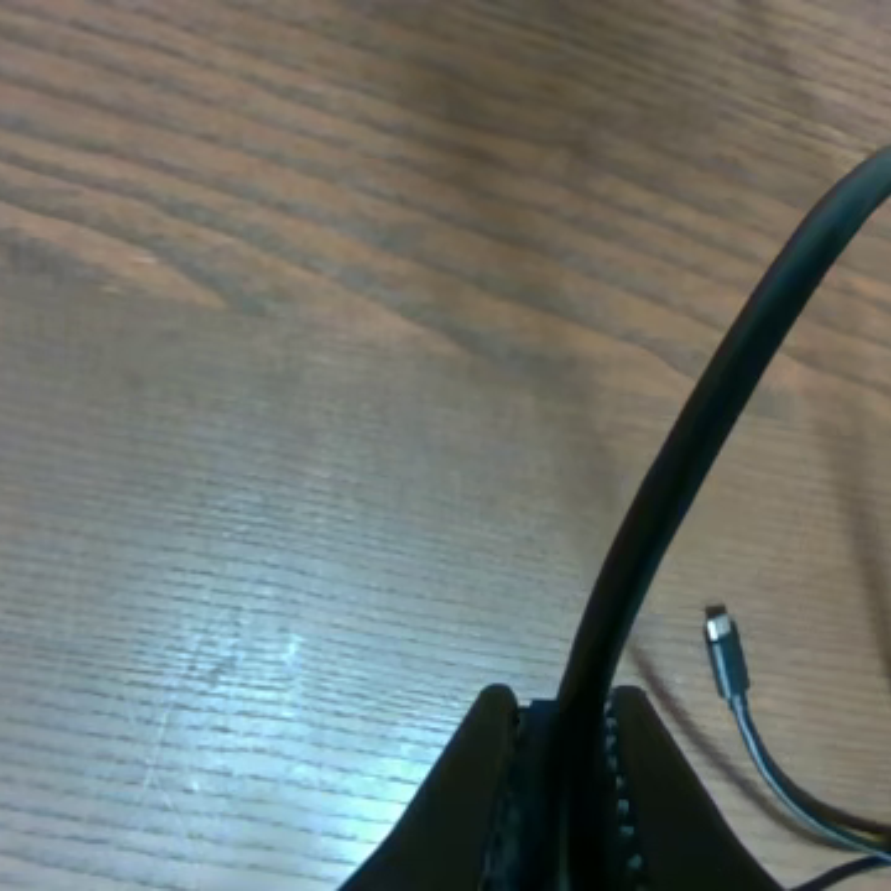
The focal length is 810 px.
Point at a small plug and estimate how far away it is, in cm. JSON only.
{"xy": [726, 657], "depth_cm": 27.5}
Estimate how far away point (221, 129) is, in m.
0.233
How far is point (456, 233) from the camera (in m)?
0.248
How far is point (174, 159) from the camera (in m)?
0.232
